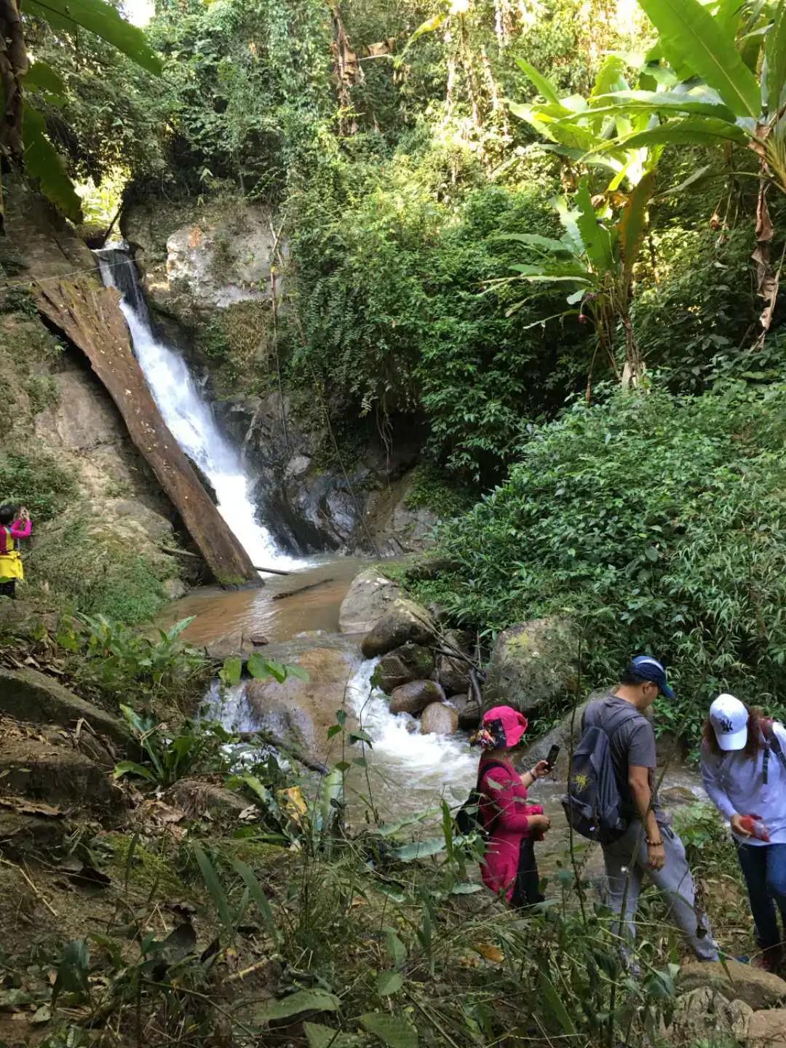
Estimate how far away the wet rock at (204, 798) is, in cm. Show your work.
Edge pixels: (168, 792), (246, 808)
Real span ≈ 35.8 cm
Span in the image = √((246 - 168)² + (808 - 792)²) = 80 px
Focal length ≈ 690 px
Distance from the camera = focal length · real span / span in the image = 690 · 35.8 / 80 = 308.8 cm
